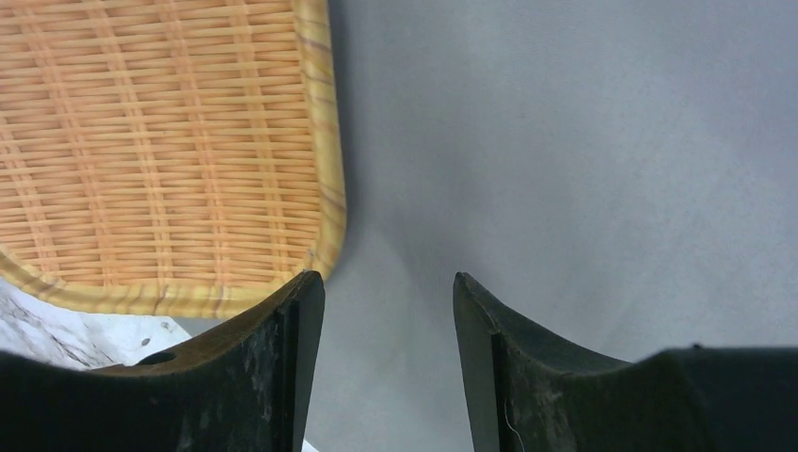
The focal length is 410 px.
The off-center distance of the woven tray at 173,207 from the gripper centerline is 4.2 inches left.
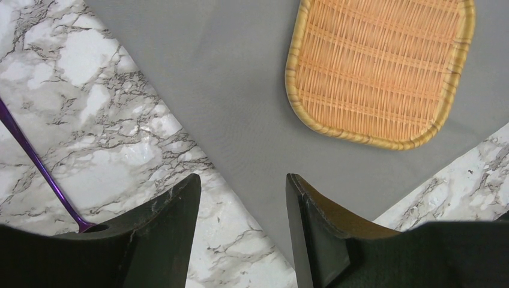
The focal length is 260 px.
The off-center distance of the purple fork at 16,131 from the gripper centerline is 8.5 inches left.
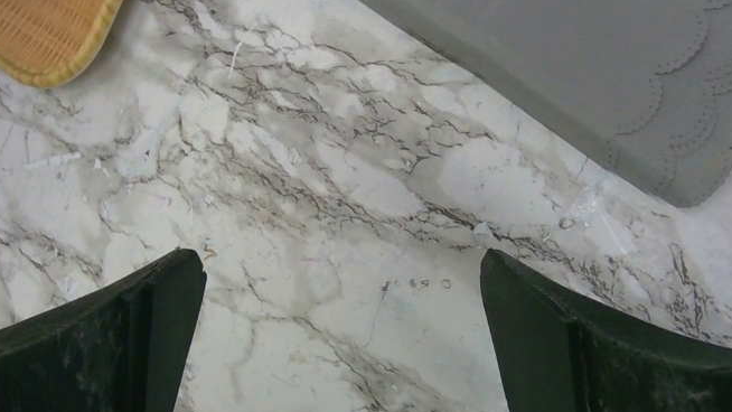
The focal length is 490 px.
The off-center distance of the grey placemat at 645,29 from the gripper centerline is 5.8 inches right.
